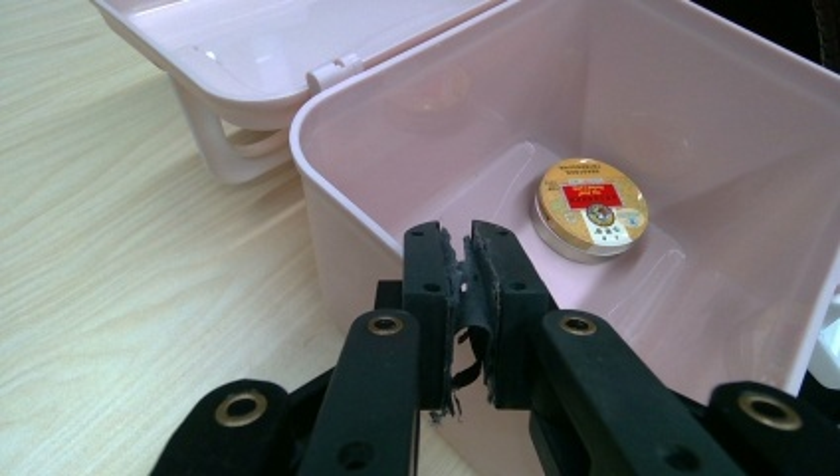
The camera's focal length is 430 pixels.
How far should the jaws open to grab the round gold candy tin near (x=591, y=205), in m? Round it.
0.07m

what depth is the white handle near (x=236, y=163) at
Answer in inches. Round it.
10in

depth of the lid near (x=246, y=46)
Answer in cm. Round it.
21cm

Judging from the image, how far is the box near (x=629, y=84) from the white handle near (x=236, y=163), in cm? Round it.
24cm

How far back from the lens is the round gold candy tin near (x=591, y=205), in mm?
270mm

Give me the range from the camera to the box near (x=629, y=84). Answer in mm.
256mm

